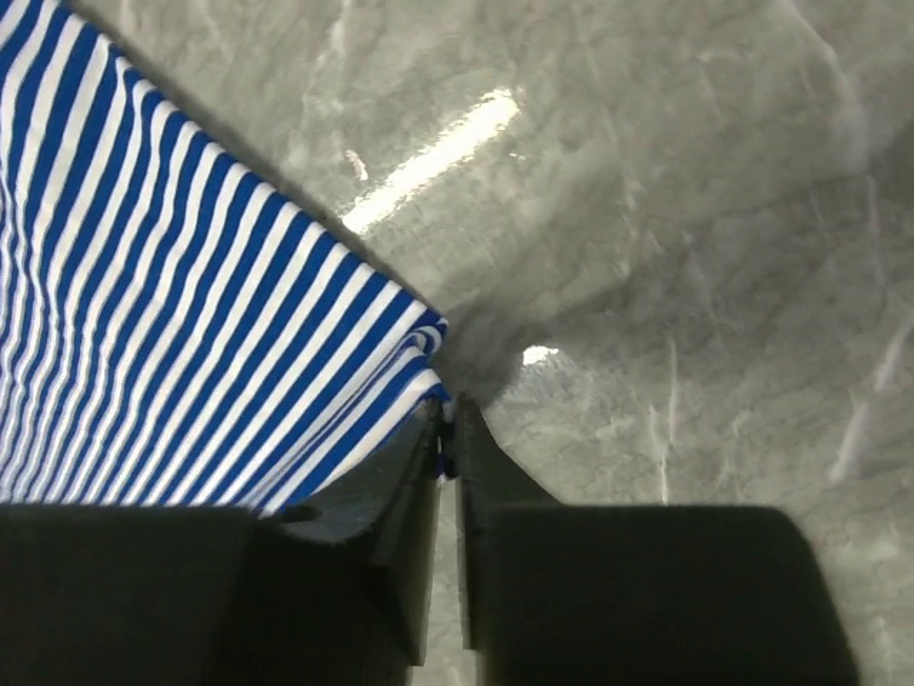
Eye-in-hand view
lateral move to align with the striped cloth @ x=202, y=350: Left by 9.3 centimeters.
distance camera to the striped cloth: 20.5 centimeters.
